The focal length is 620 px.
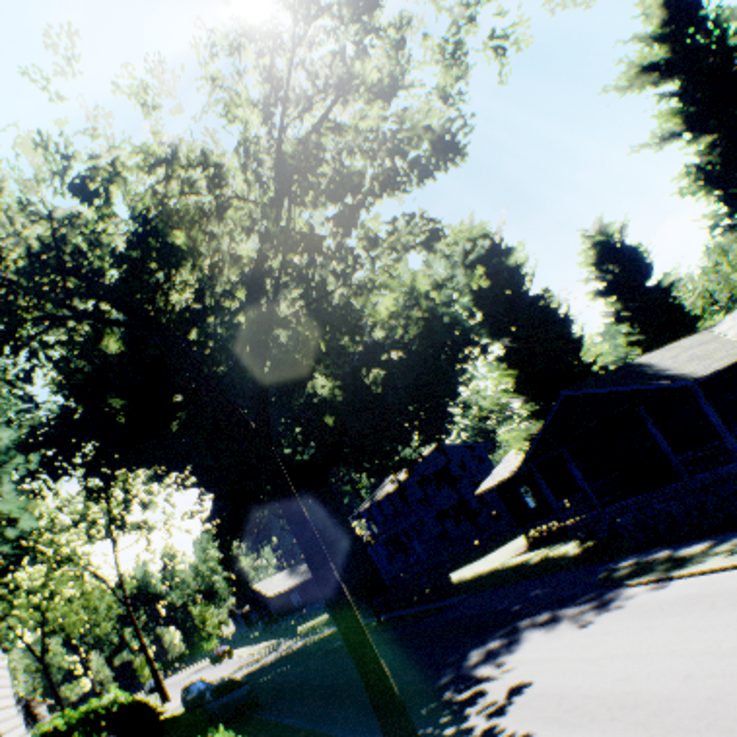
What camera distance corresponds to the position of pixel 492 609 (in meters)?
24.3

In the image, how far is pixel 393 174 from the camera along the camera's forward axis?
33.2 ft

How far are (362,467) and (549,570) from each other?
21.3 m

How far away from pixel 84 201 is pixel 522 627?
17.0 m

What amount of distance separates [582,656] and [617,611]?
9.55ft

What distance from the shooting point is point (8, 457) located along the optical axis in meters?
13.0

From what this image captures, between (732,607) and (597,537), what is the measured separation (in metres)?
16.9

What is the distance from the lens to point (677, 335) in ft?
151

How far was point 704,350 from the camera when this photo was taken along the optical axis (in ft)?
98.3

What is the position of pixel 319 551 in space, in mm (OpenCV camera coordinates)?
(-878, 3186, 10463)

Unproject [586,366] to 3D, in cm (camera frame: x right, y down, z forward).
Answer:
(1334, 16, 4172)

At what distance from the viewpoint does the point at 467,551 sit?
56.5m

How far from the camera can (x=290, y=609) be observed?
73686 millimetres

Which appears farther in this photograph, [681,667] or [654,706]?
[681,667]

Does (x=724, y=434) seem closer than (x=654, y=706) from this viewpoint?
No

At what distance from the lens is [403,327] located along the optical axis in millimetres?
40196

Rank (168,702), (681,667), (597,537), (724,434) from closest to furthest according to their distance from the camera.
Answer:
(681,667)
(724,434)
(597,537)
(168,702)

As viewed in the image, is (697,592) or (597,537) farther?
(597,537)

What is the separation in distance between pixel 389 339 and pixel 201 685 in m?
24.9

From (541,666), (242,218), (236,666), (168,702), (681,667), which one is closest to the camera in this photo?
(681,667)

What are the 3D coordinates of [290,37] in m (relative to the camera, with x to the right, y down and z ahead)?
(-1.50, -5.89, 11.81)

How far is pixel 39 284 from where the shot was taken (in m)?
8.54

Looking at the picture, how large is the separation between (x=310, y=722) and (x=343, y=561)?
619 inches
